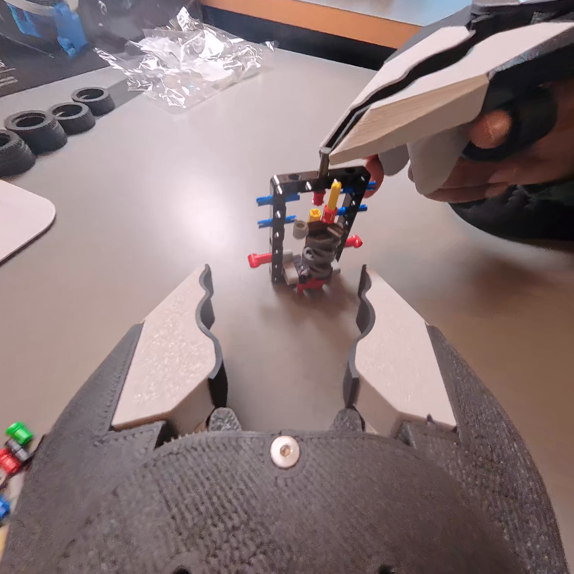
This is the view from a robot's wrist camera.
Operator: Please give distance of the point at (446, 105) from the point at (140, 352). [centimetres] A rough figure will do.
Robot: 15cm.
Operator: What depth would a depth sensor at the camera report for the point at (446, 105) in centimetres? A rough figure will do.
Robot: 10cm.
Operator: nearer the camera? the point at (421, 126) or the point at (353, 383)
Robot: The point at (353, 383).
